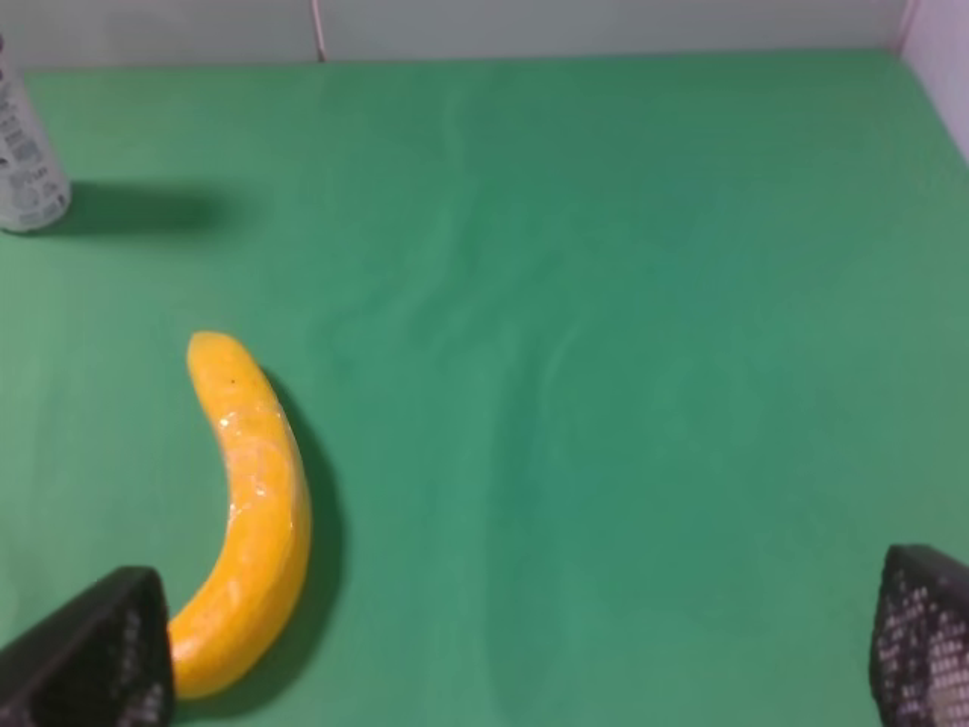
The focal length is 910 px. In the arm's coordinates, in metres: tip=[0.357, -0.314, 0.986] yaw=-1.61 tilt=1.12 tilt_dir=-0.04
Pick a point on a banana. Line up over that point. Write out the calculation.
Banana: at (239, 609)
Spot straight below the gripper: below the picture
Offset right in the picture ≈ -0.093 m
Offset up in the picture ≈ 0.108 m
Picture right, in the arm's axes = (cos(yaw), sin(yaw)) = (cos(-1.61), sin(-1.61)) = (-0.039, -0.999)
Picture up, in the arm's axes = (-sin(yaw), cos(yaw)) = (0.999, -0.039)
Move = offset right · picture right + offset up · picture up = -0.093 · (-0.039, -0.999) + 0.108 · (0.999, -0.039) = (0.112, 0.089) m
Target = tip + move = (0.357, -0.314) + (0.112, 0.089) = (0.469, -0.225) m
Length of the move = √(0.112² + 0.089²) = 0.143 m
Already lined up (within 0.02 m)? 0.143 ≥ 0.02, so no
